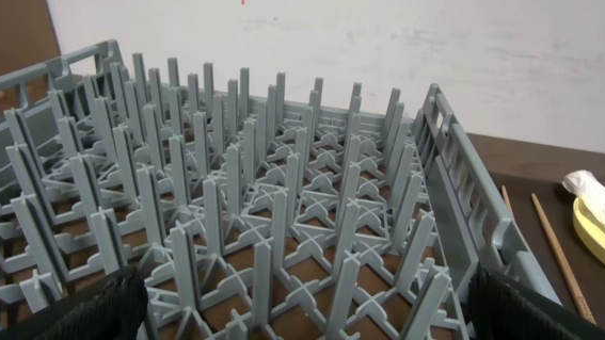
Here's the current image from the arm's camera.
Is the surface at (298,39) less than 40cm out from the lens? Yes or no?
no
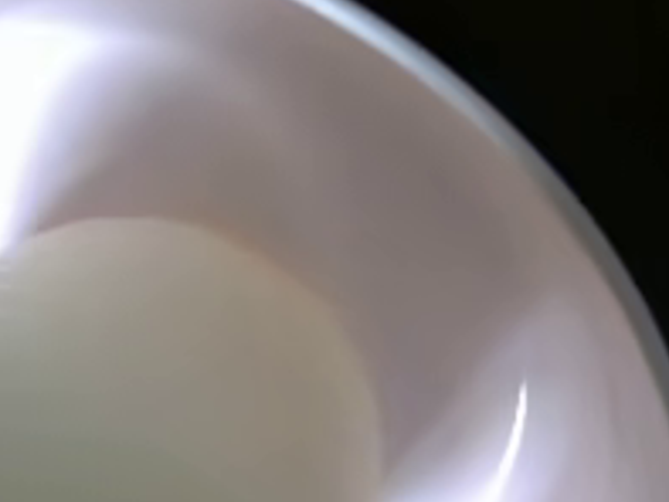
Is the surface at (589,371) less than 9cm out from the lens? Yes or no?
no
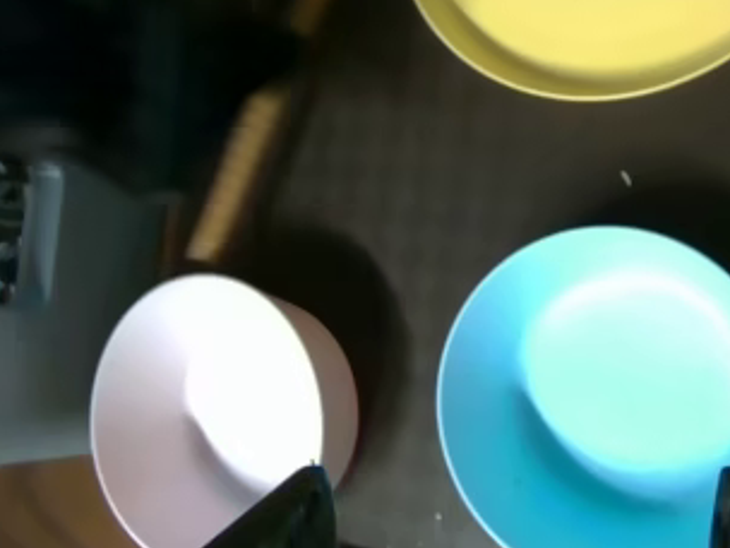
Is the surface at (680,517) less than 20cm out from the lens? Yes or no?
no
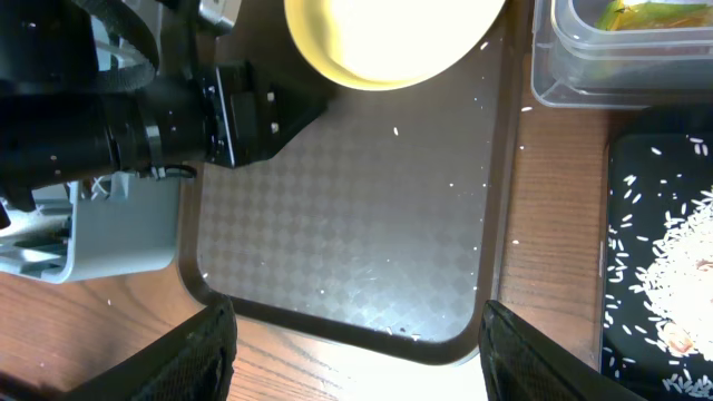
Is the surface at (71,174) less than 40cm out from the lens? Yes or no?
yes
